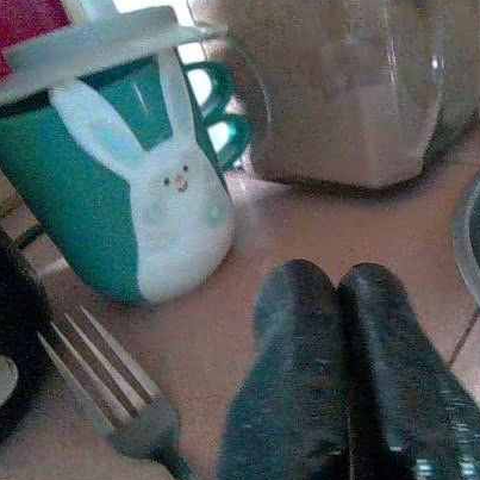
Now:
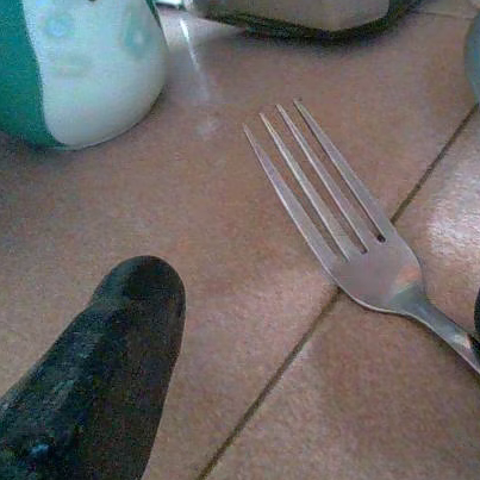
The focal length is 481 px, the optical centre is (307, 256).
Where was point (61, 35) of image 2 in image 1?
[157, 220]
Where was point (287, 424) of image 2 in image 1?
out of view
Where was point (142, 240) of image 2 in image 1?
[223, 389]
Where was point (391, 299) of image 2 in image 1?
hidden
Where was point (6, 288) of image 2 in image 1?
[105, 439]
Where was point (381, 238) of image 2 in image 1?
hidden
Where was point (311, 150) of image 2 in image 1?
hidden
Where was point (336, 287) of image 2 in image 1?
hidden
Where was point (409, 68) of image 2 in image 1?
[446, 217]
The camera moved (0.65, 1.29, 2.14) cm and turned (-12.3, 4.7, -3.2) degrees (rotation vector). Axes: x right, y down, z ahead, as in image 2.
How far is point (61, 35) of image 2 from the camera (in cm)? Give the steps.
Same point in image 1: (157, 220)
Lens distortion: small
With the camera's turn undone = (157, 220) rotated by (12.3, -4.7, 3.2) degrees = (110, 100)
Shift in y = 100 − 35 = 65 px
Pixels from centre = 100 − 256 = -156 px
Depth = (focal length × move down − pixels from centre × move ahead) ÷ shift = (481 × 1.29 − (-156) × 2.14) ÷ 65 = (620.49 − (-333.84)) ÷ 65 = 954.33 ÷ 65 = 14.7 cm
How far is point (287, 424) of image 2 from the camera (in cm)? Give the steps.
Same point in image 1: out of view, so can't triangulate
Depth ≈ 10.5 cm
